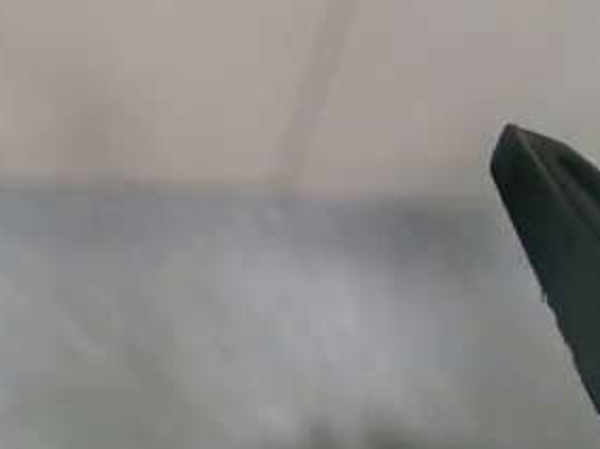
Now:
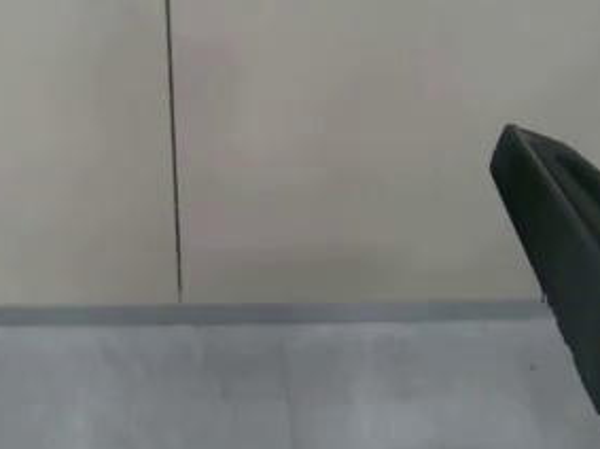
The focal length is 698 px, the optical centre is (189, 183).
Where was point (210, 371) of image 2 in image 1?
[287, 234]
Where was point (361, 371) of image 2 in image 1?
[417, 242]
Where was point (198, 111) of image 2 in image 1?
[344, 49]
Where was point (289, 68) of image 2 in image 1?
[440, 23]
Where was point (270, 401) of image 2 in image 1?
[338, 264]
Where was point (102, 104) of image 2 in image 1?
[259, 38]
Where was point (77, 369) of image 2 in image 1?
[171, 225]
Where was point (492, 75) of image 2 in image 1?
out of view
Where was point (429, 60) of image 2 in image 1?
[569, 25]
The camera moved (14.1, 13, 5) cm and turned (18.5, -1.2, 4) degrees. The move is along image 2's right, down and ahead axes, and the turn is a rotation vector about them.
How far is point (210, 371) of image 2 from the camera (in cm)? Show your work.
In image 1: (287, 234)
Lens distortion: small
With the camera's turn undone = (287, 234) rotated by (-18.5, 1.2, -4) degrees = (322, 467)
Parallax in x = 322 − 210 = 112 px
Pixels from centre = 322 − 189 = 133 px
Depth = (focal length × move right − pixels from centre × move ahead) ÷ parallax = (698 × 14.1 − 133 × 5) ÷ 112 = (9841.8 − 665) ÷ 112 = 9176.8 ÷ 112 = 81.9 cm
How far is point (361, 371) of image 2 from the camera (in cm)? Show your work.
In image 1: (417, 242)
Lens distortion: small
With the camera's turn undone = (417, 242) rotated by (-18.5, 1.2, -4) degrees = (465, 466)
Parallax in x = 465 − 361 = 104 px
Pixels from centre = 465 − 189 = 276 px
Depth = (focal length × move right − pixels from centre × move ahead) ÷ parallax = (698 × 14.1 − 276 × 5) ÷ 104 = (9841.8 − 1380) ÷ 104 = 8461.8 ÷ 104 = 81.4 cm
